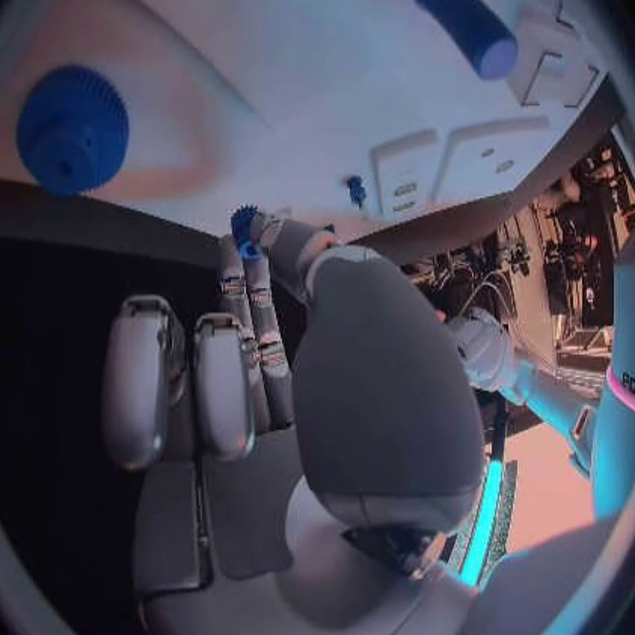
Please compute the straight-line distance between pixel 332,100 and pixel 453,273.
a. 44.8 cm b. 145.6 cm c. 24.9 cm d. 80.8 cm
b
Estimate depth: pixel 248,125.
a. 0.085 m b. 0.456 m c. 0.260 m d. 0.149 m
a
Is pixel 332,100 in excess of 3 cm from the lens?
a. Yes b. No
a
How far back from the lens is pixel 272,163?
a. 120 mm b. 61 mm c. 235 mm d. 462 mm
a
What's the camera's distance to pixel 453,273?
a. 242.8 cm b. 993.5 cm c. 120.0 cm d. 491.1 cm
c
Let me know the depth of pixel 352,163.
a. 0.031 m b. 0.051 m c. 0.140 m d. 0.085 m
c
